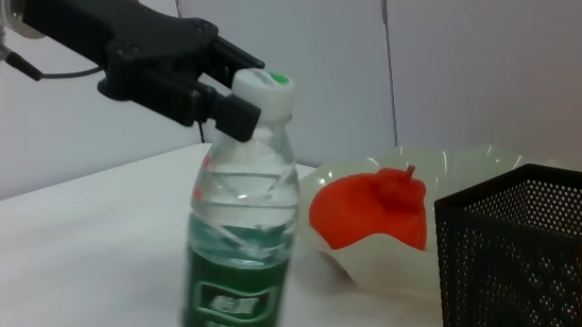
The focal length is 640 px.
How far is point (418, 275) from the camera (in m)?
0.41
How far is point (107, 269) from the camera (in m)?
0.57
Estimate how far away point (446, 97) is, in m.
0.58
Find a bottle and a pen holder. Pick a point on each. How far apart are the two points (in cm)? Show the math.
Bottle: at (245, 195), depth ≈ 32.3 cm
Pen holder: at (510, 256), depth ≈ 27.5 cm
Difference in the image plane ≈ 11.5 cm
Depth difference = 32.3 - 27.5 = 4.8 cm
Straight-line distance = √(difference in the image plane² + depth difference²) = √(11.5² + 4.8²) = 12.5 cm
